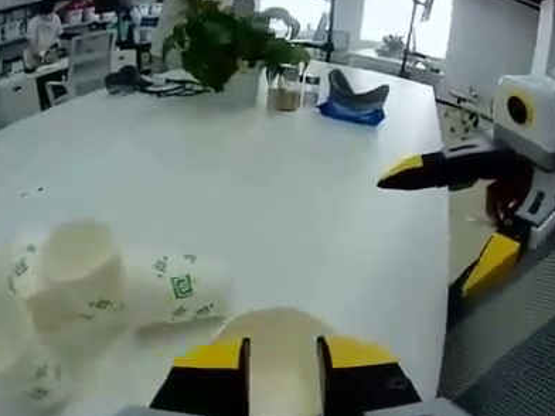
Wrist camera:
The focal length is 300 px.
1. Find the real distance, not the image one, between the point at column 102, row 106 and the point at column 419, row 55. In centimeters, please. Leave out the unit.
291.7
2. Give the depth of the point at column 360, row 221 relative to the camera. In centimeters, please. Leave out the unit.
39.3
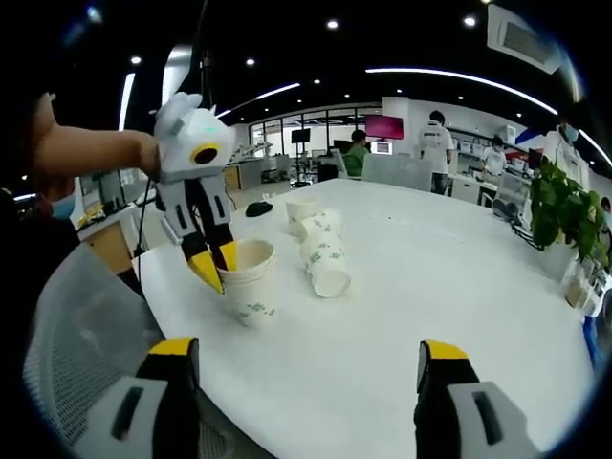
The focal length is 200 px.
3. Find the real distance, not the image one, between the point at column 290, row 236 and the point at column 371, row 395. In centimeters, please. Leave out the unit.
39.4
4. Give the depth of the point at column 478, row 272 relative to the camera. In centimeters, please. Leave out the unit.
30.6
